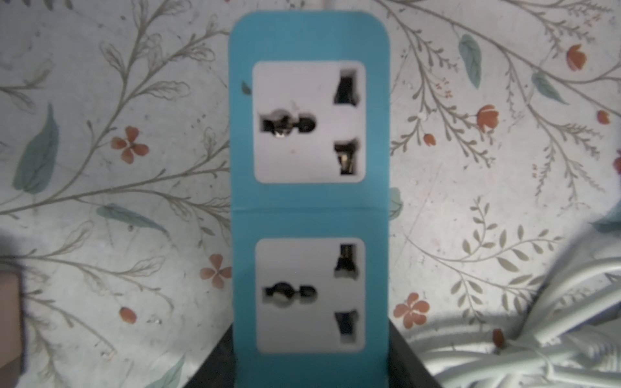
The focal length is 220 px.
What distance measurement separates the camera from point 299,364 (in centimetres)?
7.0

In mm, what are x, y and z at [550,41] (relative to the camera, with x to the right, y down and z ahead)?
(115, -69, 105)

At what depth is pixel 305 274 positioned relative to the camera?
0.225 ft

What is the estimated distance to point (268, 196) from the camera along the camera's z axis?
67mm

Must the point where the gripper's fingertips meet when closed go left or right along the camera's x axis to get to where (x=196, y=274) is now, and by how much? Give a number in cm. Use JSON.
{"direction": "left", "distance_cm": 5.0}

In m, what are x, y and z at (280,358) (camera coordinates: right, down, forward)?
(-0.010, 0.049, 0.069)

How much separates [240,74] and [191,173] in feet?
0.16

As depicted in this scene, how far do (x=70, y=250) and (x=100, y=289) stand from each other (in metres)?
0.02

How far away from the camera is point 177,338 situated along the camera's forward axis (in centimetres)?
9.8

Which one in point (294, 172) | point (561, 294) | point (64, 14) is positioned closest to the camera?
point (294, 172)

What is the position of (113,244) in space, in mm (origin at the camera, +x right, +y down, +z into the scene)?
(-85, 20, 94)

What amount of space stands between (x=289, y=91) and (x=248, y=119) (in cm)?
1.5

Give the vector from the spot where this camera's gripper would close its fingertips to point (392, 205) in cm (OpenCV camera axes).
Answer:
(3.9, -4.6, 0.8)

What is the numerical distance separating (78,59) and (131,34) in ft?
0.08

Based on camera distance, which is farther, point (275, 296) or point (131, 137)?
point (131, 137)

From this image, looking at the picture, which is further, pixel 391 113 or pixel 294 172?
pixel 391 113

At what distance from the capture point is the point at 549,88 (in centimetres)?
10.6

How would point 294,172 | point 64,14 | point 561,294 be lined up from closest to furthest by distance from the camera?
point 294,172
point 64,14
point 561,294

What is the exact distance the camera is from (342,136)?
6.7cm

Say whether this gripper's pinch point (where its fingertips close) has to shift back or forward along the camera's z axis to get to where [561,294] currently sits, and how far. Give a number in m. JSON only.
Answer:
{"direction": "forward", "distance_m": 0.017}

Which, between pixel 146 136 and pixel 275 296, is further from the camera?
pixel 146 136

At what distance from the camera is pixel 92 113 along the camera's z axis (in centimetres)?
9.0

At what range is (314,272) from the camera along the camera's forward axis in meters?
0.07

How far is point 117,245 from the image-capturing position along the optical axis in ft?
0.31

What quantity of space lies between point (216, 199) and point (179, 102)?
41 millimetres

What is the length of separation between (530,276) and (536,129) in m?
0.07

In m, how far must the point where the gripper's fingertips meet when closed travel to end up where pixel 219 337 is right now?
0.04
